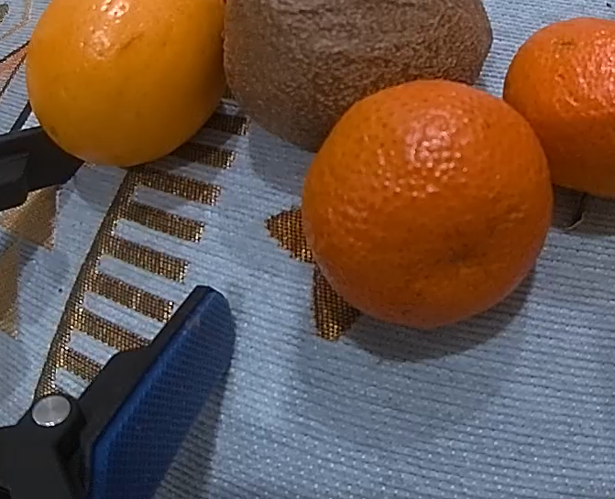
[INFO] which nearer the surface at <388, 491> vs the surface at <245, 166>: The surface at <388, 491>.
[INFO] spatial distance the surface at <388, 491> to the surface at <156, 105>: 3.6 inches.
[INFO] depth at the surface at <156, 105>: 4.7 inches.
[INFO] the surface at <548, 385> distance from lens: 4.1 inches.
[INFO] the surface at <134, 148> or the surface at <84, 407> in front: The surface at <84, 407>.
